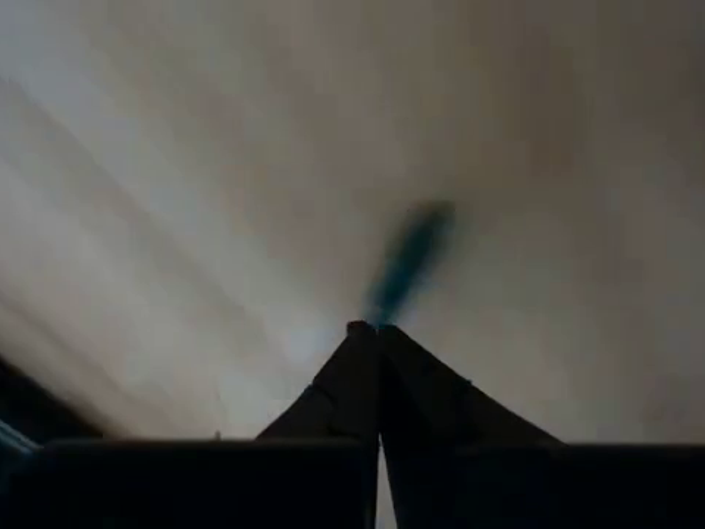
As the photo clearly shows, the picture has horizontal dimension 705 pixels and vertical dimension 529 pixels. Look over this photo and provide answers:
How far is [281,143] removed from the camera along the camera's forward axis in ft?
0.306

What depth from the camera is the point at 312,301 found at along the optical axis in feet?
0.396

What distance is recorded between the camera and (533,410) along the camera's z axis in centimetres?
12.6

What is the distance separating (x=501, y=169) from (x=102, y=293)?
0.395 ft

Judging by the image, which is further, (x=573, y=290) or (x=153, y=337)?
(x=153, y=337)

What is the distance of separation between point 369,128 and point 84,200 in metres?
0.078

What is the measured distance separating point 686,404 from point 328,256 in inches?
3.54

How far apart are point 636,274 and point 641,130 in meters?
0.030

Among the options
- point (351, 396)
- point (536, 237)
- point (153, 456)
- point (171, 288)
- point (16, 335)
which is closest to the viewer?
point (153, 456)

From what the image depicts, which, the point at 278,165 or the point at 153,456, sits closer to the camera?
the point at 153,456

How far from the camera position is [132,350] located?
0.526 ft

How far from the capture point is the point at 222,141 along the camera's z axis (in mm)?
96

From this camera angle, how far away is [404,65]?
7.8 cm

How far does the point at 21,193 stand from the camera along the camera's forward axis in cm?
12.2

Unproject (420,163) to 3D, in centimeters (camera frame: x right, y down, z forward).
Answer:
(1.3, -1.9, 8.9)

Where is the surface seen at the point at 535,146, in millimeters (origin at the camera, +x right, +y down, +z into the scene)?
(31, -20, 81)

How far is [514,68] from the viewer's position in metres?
0.074

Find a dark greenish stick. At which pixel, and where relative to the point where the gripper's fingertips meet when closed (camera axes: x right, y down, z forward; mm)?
(404, 263), offset (4, -20, -4)
